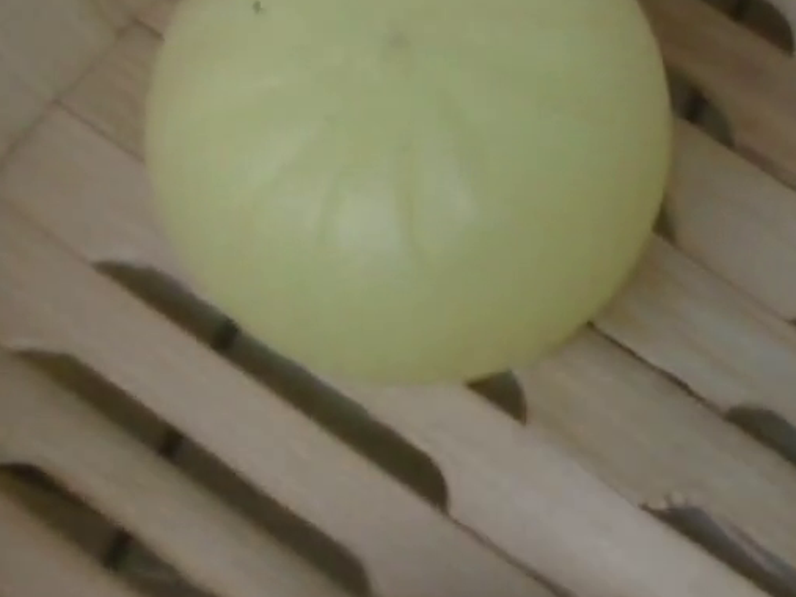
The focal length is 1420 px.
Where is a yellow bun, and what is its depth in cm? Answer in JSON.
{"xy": [412, 120], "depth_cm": 15.0}
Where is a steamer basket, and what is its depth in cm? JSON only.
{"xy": [0, 533], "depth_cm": 17.6}
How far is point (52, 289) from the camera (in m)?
0.184
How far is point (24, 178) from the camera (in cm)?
18.2
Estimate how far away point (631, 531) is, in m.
0.170
